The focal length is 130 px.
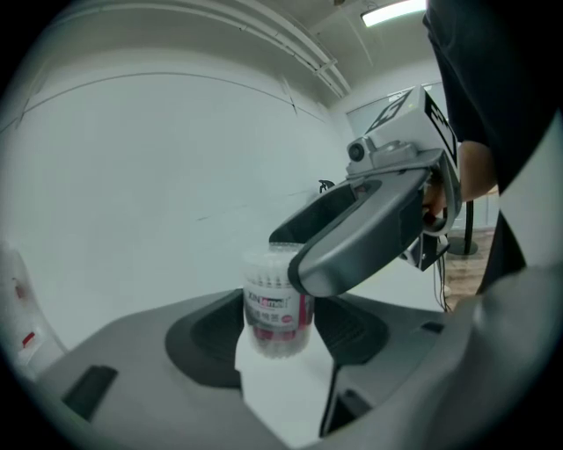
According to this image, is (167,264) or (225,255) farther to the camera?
(225,255)

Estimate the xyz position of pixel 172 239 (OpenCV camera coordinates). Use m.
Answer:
(-0.517, 0.071, 0.531)

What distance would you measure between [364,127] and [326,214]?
298.7 cm

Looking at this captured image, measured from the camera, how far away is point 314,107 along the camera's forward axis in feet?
5.760

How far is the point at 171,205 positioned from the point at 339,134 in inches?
117.60

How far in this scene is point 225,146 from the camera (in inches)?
29.41

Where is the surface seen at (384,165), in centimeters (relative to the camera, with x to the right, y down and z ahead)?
(8.9, -5.1, 9.2)

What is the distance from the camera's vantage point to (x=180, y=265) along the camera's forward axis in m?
0.542

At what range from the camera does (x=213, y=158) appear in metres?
0.693

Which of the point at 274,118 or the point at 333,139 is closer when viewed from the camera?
the point at 274,118

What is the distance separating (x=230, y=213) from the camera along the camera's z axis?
74.7 cm

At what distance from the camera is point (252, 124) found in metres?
0.897

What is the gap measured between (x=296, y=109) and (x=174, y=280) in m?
2.046

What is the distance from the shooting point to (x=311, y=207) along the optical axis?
150 millimetres

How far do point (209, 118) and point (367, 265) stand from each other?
1.073 m

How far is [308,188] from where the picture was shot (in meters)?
1.310

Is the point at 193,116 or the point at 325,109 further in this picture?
the point at 325,109
